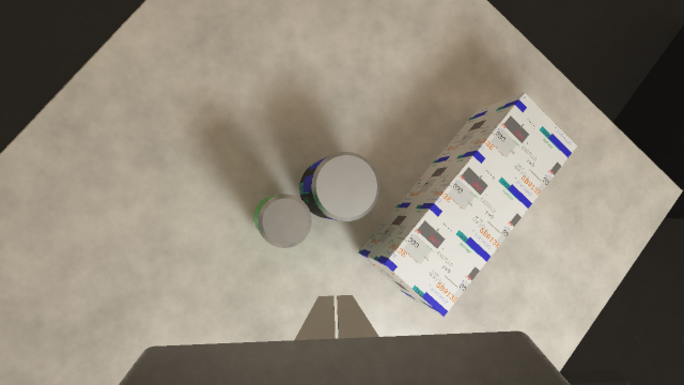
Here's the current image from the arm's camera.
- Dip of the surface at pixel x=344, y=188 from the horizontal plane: 0°
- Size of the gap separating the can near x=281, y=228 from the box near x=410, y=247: 8.8 cm
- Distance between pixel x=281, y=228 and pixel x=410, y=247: 14.2 cm
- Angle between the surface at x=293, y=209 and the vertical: 90°
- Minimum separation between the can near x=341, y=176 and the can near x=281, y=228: 1.2 cm
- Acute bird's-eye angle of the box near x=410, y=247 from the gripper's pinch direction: 47°
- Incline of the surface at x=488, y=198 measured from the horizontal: 0°
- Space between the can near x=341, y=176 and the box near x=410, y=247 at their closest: 4.5 cm
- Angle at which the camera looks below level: 78°
